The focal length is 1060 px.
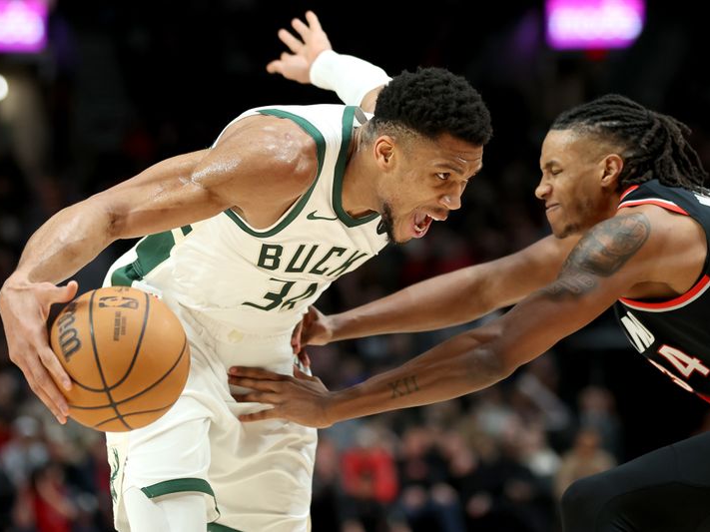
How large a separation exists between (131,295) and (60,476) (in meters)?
5.87

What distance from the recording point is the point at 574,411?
11.2 meters

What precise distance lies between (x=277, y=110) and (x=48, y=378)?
4.25 feet

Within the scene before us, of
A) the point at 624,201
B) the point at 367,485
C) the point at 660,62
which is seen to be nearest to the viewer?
the point at 624,201

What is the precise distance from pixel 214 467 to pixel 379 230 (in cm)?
109

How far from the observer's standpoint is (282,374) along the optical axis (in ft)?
13.2

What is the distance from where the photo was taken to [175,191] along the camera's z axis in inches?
135

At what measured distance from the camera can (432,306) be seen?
4.49 meters

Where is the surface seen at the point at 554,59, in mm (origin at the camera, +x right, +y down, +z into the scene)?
(2874, -2975, 15257)

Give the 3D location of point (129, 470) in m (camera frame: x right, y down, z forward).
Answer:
(-0.78, 0.71, 3.68)

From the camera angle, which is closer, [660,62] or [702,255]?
[702,255]

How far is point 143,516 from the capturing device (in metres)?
3.60

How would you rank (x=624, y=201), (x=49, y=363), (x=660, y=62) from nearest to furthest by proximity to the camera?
(x=49, y=363), (x=624, y=201), (x=660, y=62)

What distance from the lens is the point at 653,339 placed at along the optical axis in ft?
11.8

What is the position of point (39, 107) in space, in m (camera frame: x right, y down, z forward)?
(-4.47, -2.25, 15.12)

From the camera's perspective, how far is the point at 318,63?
194 inches

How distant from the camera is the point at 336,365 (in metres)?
10.6

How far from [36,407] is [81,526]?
136 centimetres

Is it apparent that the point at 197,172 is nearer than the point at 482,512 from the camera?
Yes

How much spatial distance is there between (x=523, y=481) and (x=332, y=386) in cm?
209

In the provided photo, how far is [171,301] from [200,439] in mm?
569

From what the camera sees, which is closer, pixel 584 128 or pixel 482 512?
pixel 584 128

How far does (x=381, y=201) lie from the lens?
3851 millimetres
